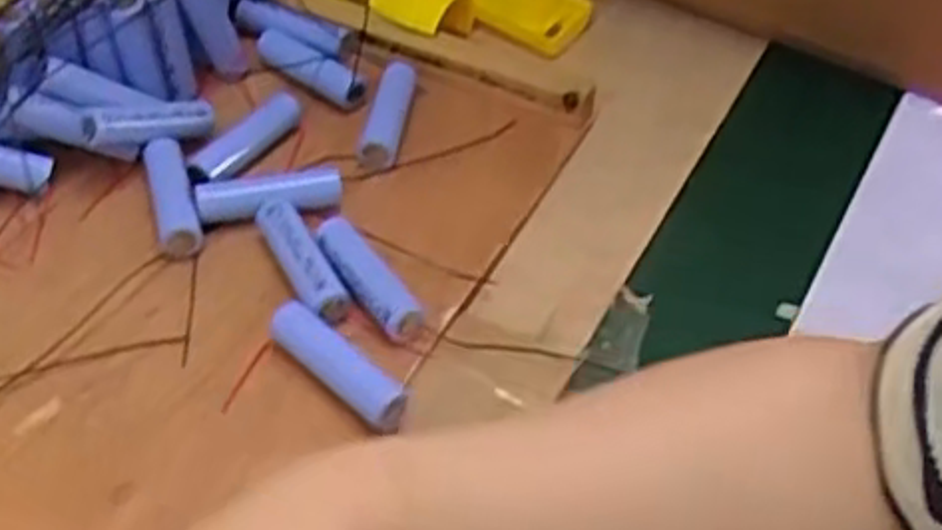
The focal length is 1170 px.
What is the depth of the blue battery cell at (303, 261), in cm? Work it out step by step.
Opposite edges: (264, 202), (338, 322)
Physical size ≈ 6.1 cm
Size in the image = √((338 − 264)² + (322 − 202)²) = 141 px
Distance from the camera = focal length × physical size / size in the image = 1170 × 6.1 / 141 = 50.6 cm
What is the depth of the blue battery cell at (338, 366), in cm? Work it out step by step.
Opposite edges: (277, 308), (400, 419)
Physical size ≈ 6.6 cm
Size in the image = √((400 − 277)² + (419 − 308)²) = 166 px
Distance from the camera = focal length × physical size / size in the image = 1170 × 6.6 / 166 = 46.5 cm
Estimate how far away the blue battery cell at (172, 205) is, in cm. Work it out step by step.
Opposite edges: (161, 138), (186, 257)
Physical size ≈ 5.6 cm
Size in the image = √((186 − 161)² + (257 − 138)²) = 122 px
Distance from the camera = focal length × physical size / size in the image = 1170 × 5.6 / 122 = 53.7 cm
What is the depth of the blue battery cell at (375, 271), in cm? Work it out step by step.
Opposite edges: (322, 222), (414, 331)
Physical size ≈ 6.1 cm
Size in the image = √((414 − 322)² + (331 − 222)²) = 143 px
Distance from the camera = focal length × physical size / size in the image = 1170 × 6.1 / 143 = 49.9 cm
